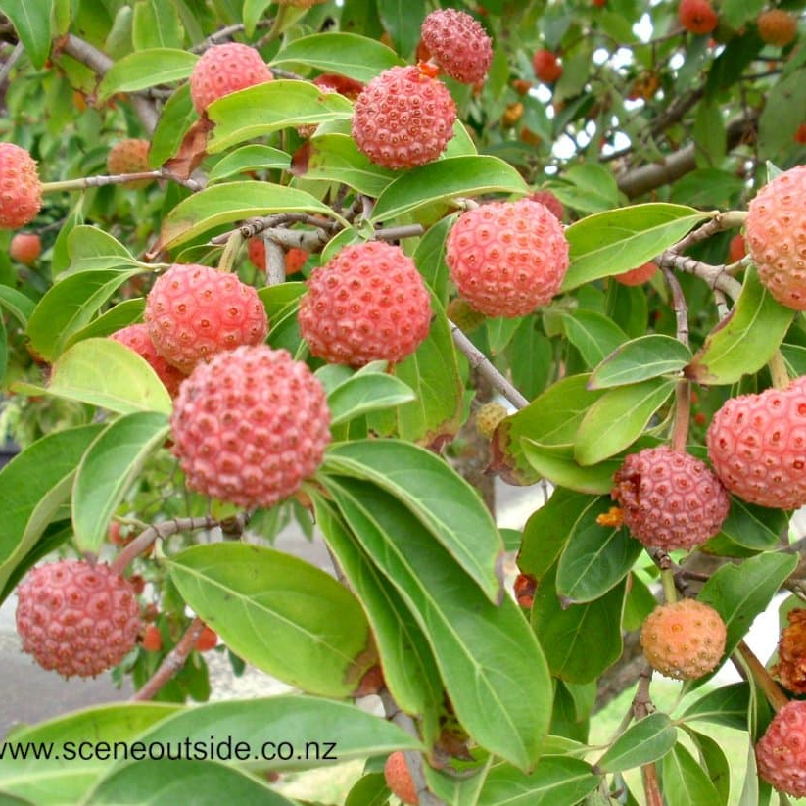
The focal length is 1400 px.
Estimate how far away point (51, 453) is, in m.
0.310
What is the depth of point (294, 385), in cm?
28.3
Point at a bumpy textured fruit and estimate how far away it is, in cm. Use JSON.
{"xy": [792, 442], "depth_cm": 32.3}
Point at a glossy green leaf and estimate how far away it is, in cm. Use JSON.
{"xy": [458, 626], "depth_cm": 29.9}
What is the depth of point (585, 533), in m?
0.359
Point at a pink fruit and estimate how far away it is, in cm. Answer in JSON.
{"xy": [250, 425], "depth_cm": 27.7}
